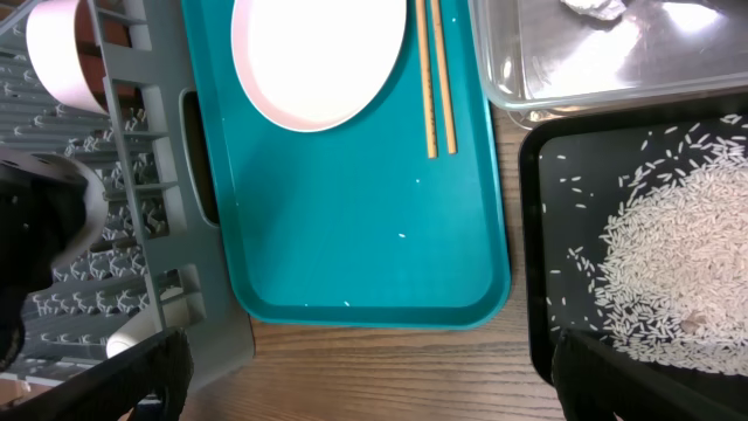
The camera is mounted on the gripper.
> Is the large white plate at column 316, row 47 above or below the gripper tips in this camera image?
above
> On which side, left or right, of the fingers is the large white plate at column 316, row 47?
left
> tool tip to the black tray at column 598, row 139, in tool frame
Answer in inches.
6.2 inches to the right, 0.2 inches up and 7.4 inches forward
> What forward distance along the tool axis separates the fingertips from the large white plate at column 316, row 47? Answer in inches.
approximately 12.3 inches
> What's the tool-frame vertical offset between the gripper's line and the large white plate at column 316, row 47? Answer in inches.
2.4 inches up
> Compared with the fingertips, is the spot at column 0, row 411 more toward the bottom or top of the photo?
bottom
